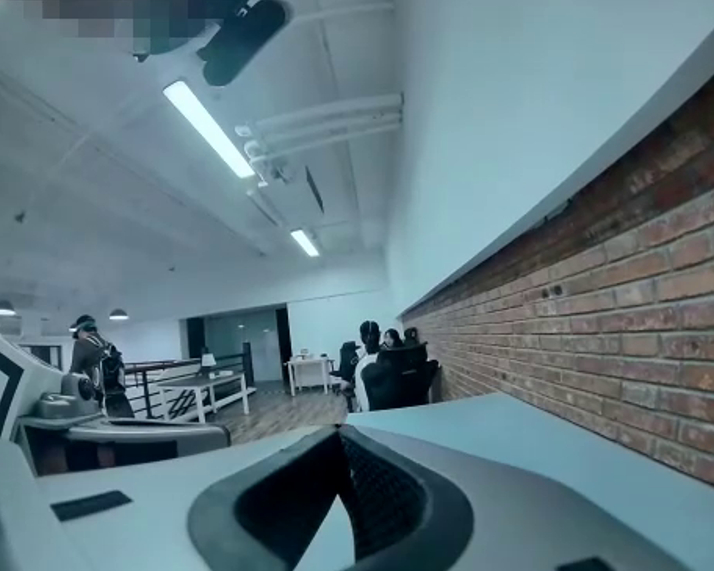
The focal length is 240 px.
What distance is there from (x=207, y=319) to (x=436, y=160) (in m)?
5.86

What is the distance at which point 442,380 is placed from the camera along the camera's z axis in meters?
2.23

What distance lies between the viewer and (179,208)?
3.06 metres

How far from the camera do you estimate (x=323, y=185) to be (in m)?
3.03

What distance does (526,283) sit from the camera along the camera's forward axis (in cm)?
82.8

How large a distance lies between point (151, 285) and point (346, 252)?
16.553ft

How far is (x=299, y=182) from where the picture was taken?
2.41m

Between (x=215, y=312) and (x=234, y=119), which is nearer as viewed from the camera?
(x=234, y=119)

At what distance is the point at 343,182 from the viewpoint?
119.10 inches

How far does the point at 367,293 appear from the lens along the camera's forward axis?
17.167 ft

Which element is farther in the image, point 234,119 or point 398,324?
point 398,324

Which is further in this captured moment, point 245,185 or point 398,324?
point 398,324

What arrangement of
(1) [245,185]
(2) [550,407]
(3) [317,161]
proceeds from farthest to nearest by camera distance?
(3) [317,161] → (1) [245,185] → (2) [550,407]

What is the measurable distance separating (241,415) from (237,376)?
28.86 inches

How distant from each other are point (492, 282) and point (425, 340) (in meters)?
1.99

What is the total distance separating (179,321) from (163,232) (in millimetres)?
2317

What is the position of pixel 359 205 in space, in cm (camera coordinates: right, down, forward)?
(4.2, -124.8, 361.7)

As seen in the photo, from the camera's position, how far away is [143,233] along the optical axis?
3380 mm

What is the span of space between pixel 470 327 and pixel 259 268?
483.8 cm

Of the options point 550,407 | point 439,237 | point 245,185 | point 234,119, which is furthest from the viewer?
point 245,185

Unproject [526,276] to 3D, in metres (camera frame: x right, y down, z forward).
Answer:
(0.666, -0.048, 0.825)

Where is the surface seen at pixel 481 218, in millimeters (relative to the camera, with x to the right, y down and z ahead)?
(489, -270, 869)

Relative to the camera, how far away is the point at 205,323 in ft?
16.75
